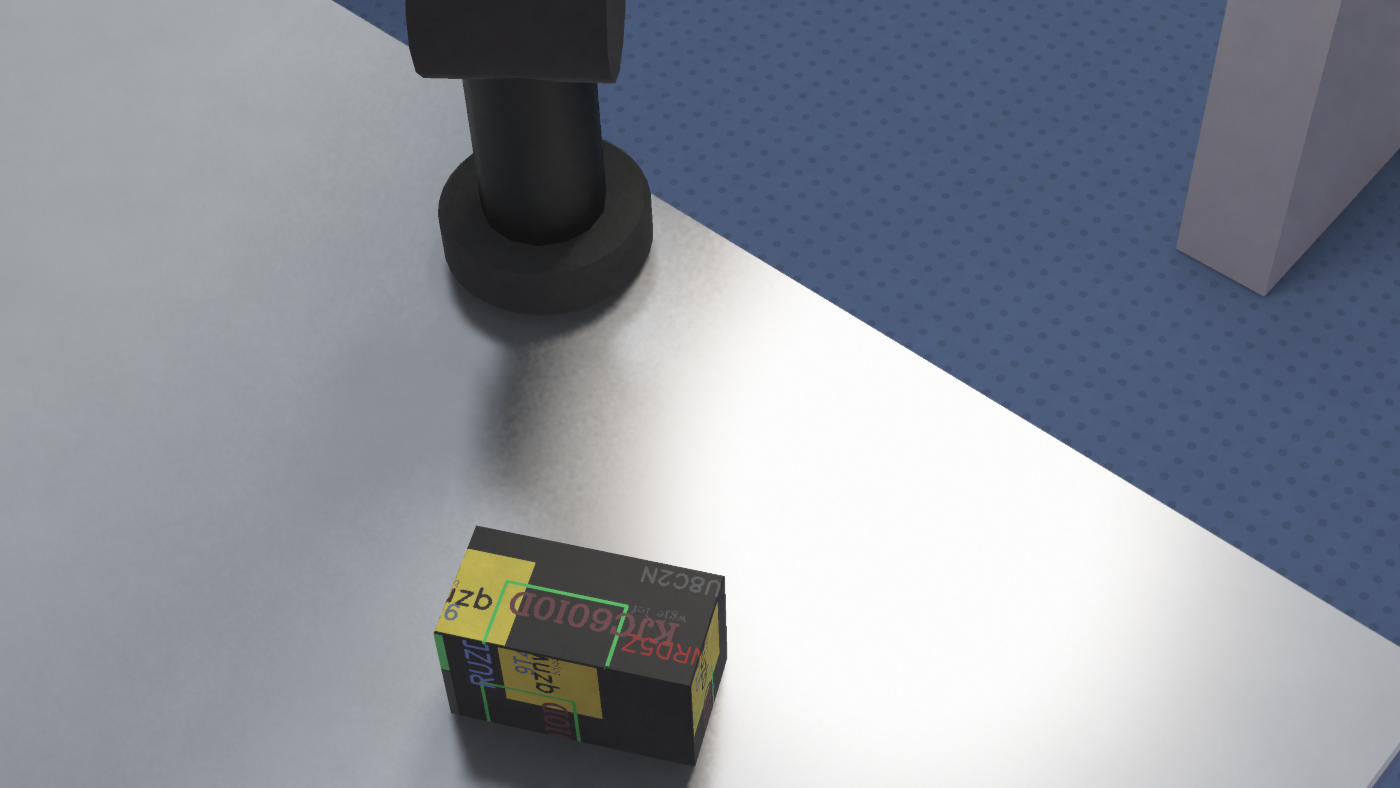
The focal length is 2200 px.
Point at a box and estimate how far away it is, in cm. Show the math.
Location: (584, 644)
Edges: (442, 612), (722, 674)
Size in the image = √((722 − 442)² + (674 − 612)²) = 287 px
Physical size ≈ 14.6 cm
Depth = focal length × physical size ÷ size in the image = 2200 × 14.6 ÷ 287 = 111.9 cm
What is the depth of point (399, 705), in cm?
114.0
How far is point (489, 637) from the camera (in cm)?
107.3
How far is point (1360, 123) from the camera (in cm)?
245.0
